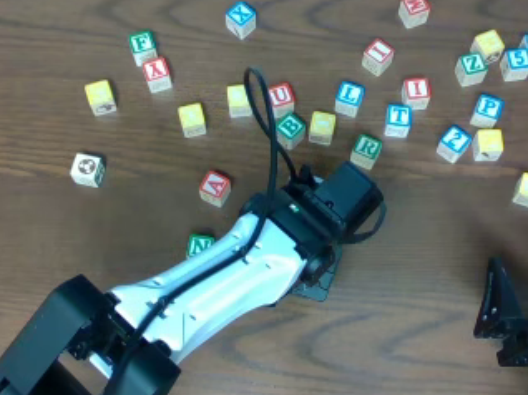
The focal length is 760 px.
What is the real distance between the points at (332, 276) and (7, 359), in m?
0.405
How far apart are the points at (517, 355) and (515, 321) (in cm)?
4.2
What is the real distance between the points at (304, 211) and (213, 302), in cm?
15.3
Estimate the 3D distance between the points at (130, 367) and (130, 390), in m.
0.013
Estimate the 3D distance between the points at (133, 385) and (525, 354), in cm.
41.5
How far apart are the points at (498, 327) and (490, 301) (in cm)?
5.3
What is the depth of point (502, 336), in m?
0.721
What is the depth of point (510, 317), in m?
0.690
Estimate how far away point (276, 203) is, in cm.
62.4
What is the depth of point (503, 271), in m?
0.734
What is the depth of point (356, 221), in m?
0.705
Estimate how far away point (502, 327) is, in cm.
69.7
